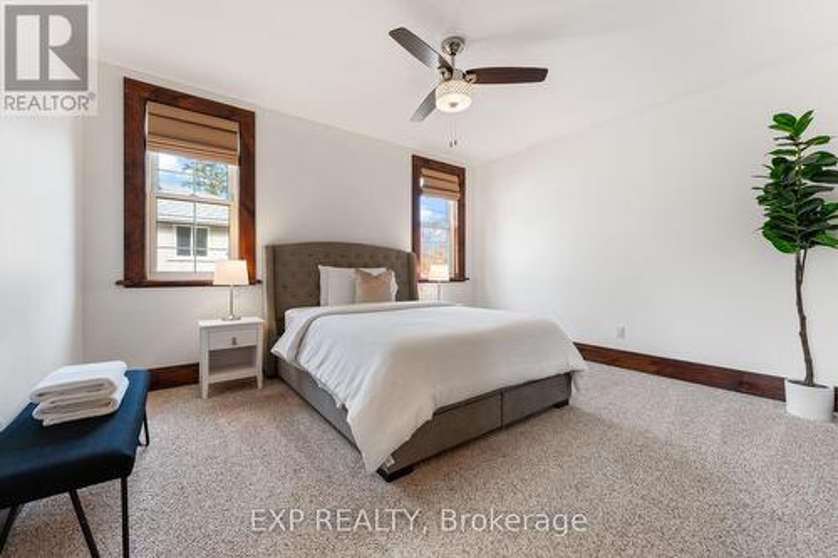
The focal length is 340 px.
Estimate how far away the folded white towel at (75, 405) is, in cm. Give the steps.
Edge pixels: (32, 416), (128, 386)
Real span ≈ 39.9 cm
Span in the image = √((128 - 32)² + (416 - 386)²) = 101 px
Distance from the camera = focal length · real span / span in the image = 340 · 39.9 / 101 = 134.3 cm
